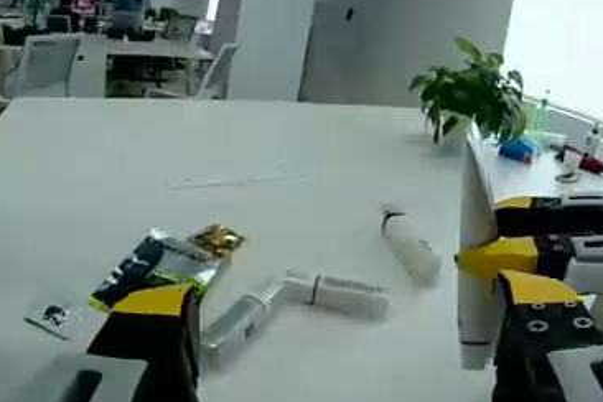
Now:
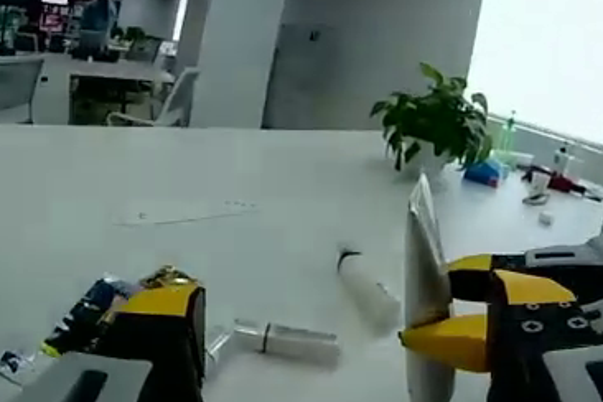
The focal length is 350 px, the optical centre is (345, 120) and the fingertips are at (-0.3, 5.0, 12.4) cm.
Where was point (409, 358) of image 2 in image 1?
[461, 283]
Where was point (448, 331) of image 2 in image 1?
[501, 251]
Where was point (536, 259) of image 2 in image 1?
[570, 200]
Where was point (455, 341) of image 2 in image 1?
[507, 260]
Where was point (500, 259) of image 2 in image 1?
[538, 200]
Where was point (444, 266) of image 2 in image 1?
[493, 204]
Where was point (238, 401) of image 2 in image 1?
[287, 350]
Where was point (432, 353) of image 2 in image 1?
[485, 274]
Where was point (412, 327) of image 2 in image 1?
[468, 248]
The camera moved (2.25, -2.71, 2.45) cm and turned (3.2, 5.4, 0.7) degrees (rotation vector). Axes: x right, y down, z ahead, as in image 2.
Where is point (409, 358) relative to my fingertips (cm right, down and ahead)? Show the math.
Match in image 1: (461, 283)
Lens distortion: too large to triangulate
Estimated depth ≈ 16.5 cm
Right of the camera ≈ 3.7 cm
Down from the camera ≈ 13.7 cm
From the fingertips = (right, down, depth) - fingertips = (3.7, 13.7, 16.5) - (-0.3, 5.0, 12.4) = (4.0, 8.7, 4.1) cm
Would closing now pinch that exact spot? no
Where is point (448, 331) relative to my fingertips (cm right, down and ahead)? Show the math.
Match in image 1: (501, 251)
Lens distortion: too large to triangulate
Estimated depth ≈ 13.7 cm
Right of the camera ≈ 4.8 cm
Down from the camera ≈ 9.9 cm
From the fingertips = (right, down, depth) - fingertips = (4.8, 9.9, 13.7) - (-0.3, 5.0, 12.4) = (5.1, 4.9, 1.3) cm
Would closing now pinch that exact spot? no
